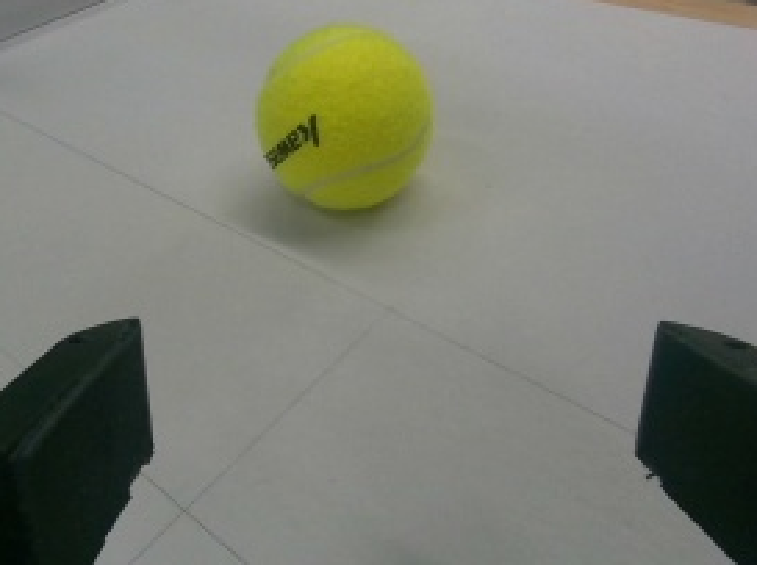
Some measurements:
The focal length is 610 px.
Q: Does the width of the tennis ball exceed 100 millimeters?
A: No
